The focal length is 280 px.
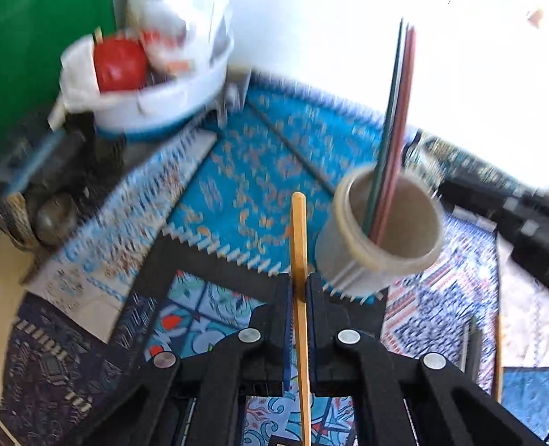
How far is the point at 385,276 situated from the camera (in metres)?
0.183

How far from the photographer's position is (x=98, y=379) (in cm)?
18.4

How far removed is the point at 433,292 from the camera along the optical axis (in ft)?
0.845

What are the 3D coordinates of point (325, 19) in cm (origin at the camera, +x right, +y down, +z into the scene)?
(5.4, -23.5, 25.2)

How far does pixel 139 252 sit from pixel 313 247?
0.174 metres

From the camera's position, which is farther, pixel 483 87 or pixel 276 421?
pixel 483 87

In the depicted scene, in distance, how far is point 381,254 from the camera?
169mm

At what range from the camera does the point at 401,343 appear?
0.230m

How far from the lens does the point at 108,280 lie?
0.230 meters

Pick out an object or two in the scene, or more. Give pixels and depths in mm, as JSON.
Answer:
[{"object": "yellow chopstick", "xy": [298, 238], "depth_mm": 121}, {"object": "cream cup", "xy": [383, 229], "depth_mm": 225}, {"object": "green chopstick", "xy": [389, 126], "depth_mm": 187}]

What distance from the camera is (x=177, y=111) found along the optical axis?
9.55 inches

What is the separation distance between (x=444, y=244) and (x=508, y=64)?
9.52 inches

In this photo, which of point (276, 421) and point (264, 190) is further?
point (264, 190)

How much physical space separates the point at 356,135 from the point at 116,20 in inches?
15.55

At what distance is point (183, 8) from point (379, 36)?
0.214 metres

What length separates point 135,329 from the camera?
214 millimetres

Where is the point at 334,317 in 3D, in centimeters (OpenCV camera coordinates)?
(2.0, 3.2, 8.8)

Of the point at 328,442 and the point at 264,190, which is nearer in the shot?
the point at 328,442
